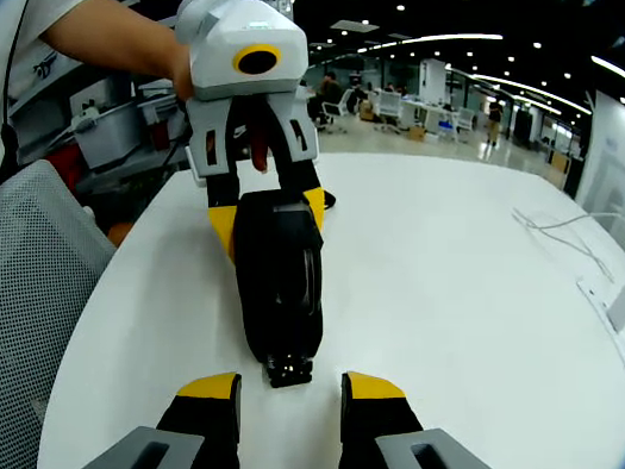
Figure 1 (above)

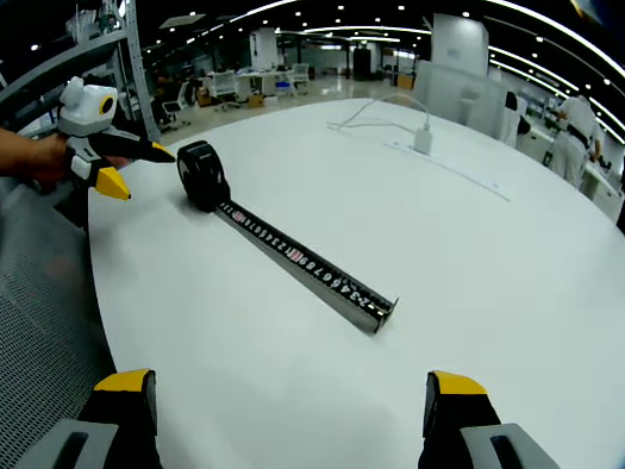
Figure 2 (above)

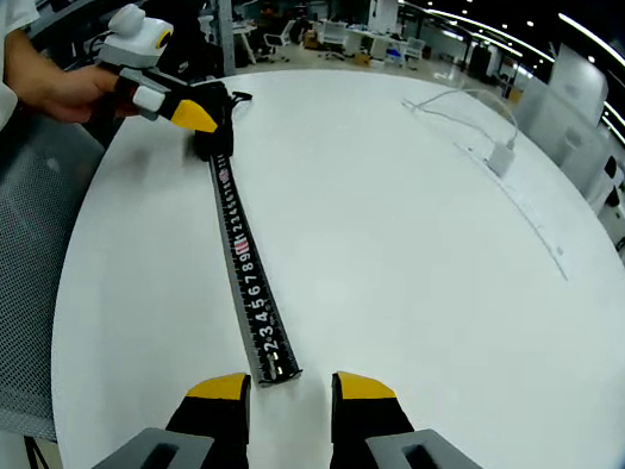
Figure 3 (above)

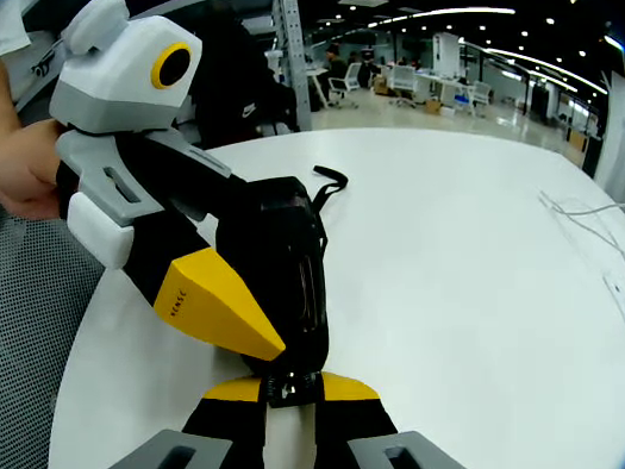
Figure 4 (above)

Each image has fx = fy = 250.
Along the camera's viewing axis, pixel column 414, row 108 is 343.7 cm out.
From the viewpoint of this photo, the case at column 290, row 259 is 10.6 cm away.
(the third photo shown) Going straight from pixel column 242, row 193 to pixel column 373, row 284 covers 14.5 cm.
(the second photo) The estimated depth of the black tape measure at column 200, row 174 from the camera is 27.9 cm.
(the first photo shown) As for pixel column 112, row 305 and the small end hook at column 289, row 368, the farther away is pixel column 112, row 305.
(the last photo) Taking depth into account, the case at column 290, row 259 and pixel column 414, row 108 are 423.5 cm apart.
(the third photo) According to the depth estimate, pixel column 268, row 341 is 14.0 cm from the camera.
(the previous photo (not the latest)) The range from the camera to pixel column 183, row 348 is 14.0 cm.
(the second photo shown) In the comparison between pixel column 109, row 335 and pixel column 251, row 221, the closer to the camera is pixel column 109, row 335.
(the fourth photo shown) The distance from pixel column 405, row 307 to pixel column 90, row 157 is 18.9 cm.
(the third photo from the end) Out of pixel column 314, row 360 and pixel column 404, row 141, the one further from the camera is pixel column 404, row 141.
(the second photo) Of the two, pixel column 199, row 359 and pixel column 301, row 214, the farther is pixel column 301, row 214.
